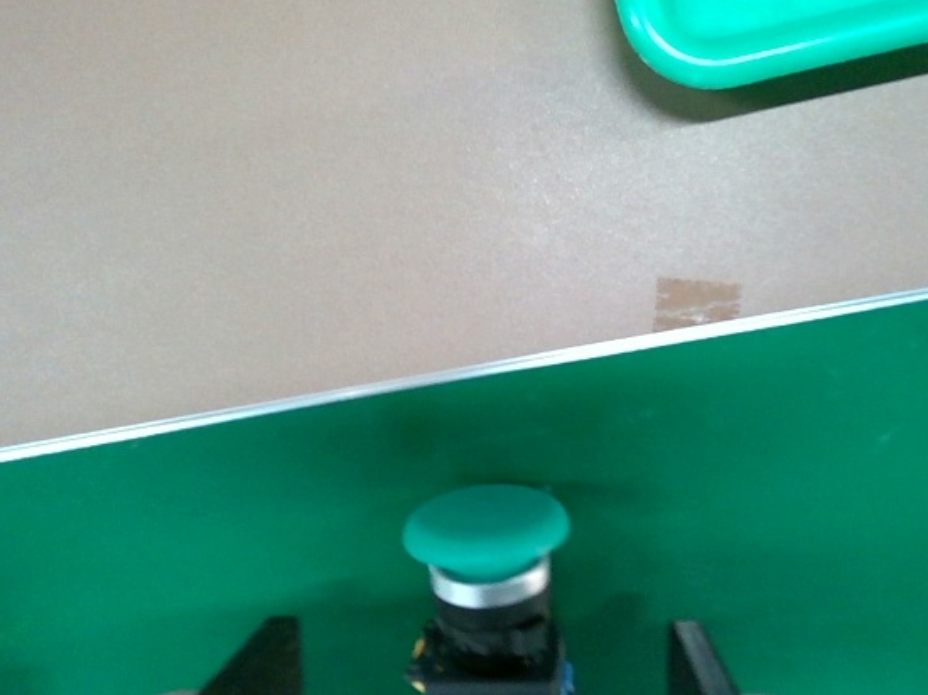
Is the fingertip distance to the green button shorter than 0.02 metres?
no

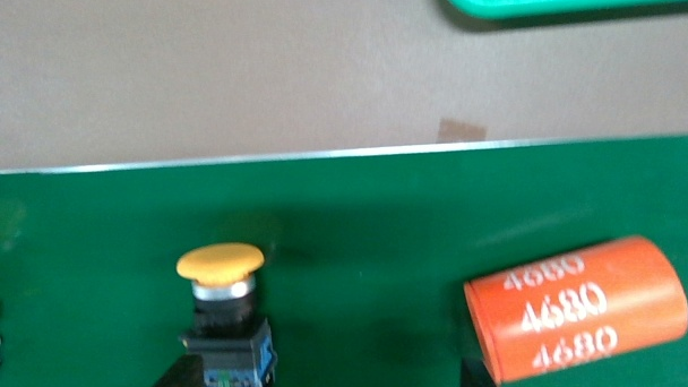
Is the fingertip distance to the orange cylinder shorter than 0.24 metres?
yes

